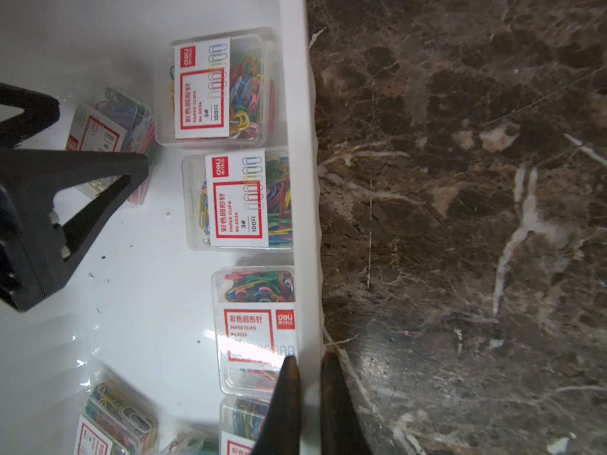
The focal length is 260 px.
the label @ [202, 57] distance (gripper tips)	15 cm
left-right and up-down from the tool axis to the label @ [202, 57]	6 cm left / 10 cm up
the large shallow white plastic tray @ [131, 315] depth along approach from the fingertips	8 cm
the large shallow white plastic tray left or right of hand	Left
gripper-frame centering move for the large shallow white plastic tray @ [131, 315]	13 cm left / 5 cm down
